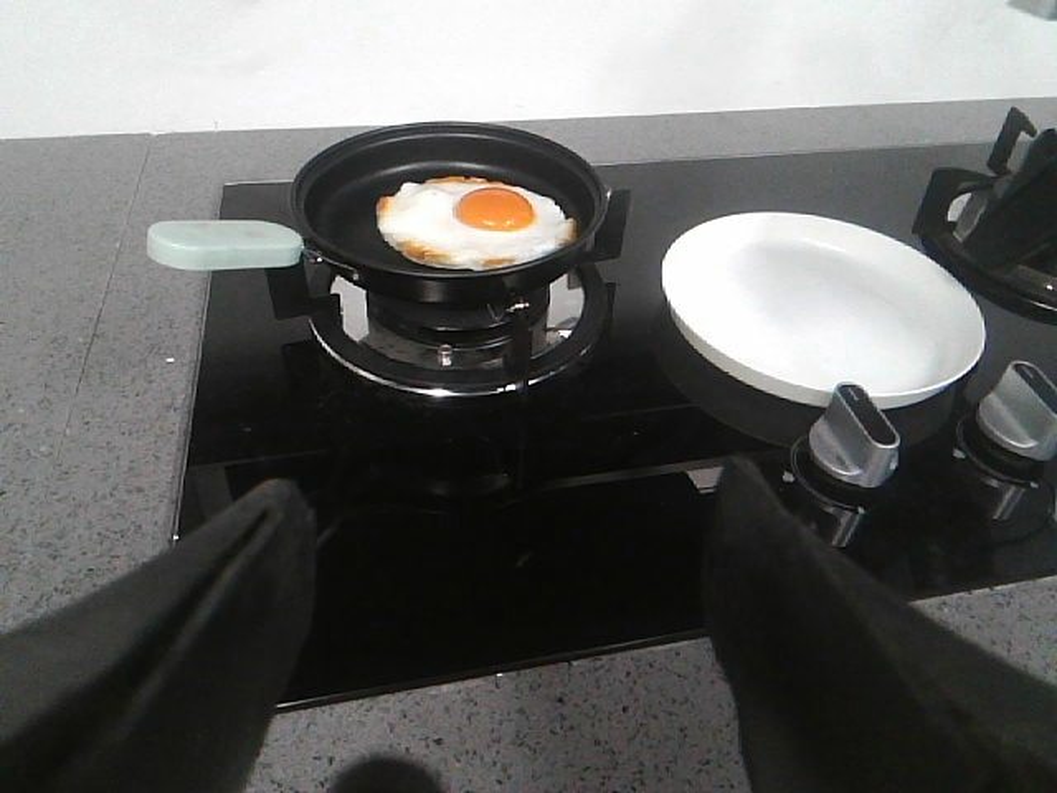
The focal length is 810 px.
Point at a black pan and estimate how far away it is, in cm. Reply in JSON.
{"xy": [344, 202], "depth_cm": 45.9}
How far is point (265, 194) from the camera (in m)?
0.593
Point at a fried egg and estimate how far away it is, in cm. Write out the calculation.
Pixel: (476, 220)
Edge pixels: (379, 223), (575, 223)
Size in the image = 575 − 379 = 196 px
True size ≈ 10.6 cm
Distance = focal length × true size ÷ size in the image = 810 × 10.6 ÷ 196 = 43.8 cm
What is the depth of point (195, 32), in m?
0.620
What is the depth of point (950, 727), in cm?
6.8
